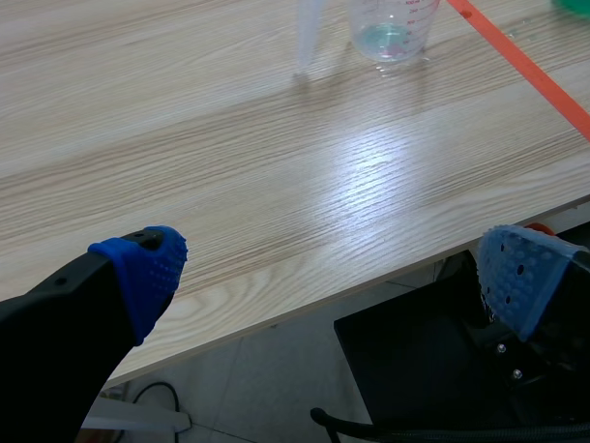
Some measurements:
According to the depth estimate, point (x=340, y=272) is 0.261 m from the camera.
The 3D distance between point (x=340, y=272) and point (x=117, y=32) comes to 0.365 m.
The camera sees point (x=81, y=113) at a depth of 0.360 m.
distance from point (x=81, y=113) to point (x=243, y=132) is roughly 0.161 m
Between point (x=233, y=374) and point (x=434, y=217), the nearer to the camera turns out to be point (x=434, y=217).
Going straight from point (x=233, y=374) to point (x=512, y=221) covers 0.753 m.
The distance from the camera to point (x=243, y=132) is 0.330 m.
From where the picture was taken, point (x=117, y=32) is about 0.417 m away.
